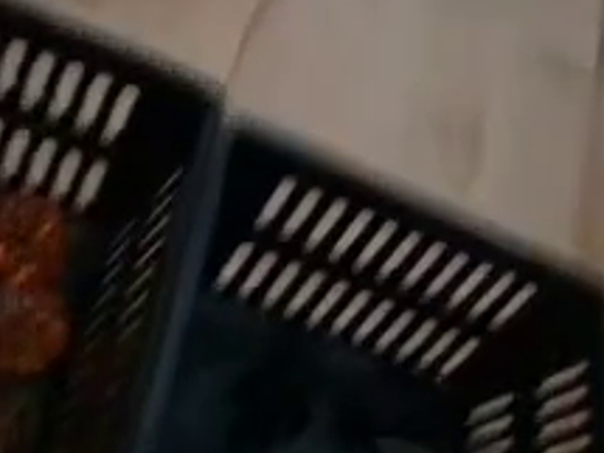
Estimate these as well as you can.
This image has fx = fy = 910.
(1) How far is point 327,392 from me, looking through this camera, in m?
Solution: 0.248 m.
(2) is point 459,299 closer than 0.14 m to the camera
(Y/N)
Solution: N.
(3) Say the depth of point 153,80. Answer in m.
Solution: 0.216 m.
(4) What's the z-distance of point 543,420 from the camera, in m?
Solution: 0.233 m.
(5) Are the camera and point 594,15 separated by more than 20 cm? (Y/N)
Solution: Y.
